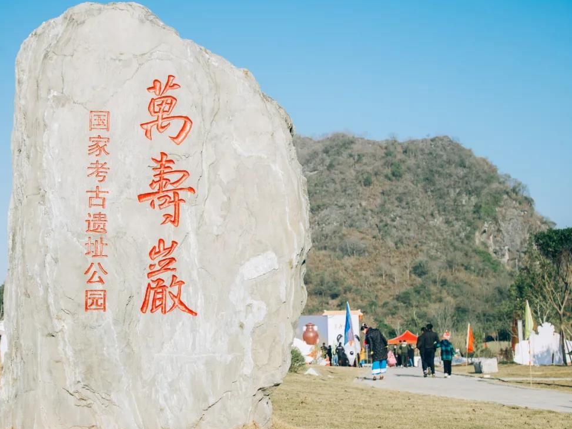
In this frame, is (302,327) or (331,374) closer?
(331,374)

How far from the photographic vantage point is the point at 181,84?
33.6 ft

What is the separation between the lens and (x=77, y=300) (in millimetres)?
9584

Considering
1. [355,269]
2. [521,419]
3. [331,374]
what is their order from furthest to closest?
1. [355,269]
2. [331,374]
3. [521,419]

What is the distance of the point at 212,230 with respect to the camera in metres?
10.1

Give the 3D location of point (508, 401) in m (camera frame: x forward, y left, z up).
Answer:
(15.74, -4.56, -3.82)

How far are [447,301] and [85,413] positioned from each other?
201 ft

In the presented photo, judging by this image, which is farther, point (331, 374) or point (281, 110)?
point (331, 374)

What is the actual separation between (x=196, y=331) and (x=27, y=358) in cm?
219

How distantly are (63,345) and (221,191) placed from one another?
111 inches

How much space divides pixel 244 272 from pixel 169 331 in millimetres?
1227

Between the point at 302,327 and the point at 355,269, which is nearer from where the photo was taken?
the point at 302,327

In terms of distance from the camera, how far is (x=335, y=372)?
24.3 metres

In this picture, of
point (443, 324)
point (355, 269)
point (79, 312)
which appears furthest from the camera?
point (355, 269)

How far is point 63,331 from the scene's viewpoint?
9556mm

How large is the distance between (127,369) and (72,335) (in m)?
0.81

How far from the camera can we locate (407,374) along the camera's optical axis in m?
24.1

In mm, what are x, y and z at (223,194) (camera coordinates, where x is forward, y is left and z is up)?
(10202, 829, 270)

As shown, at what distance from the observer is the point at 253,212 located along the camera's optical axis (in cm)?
1028

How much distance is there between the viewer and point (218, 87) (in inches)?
413

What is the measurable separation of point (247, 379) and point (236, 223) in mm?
2057

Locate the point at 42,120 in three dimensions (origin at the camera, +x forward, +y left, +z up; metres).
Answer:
(9.92, 3.17, 1.22)

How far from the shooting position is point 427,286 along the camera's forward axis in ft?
241
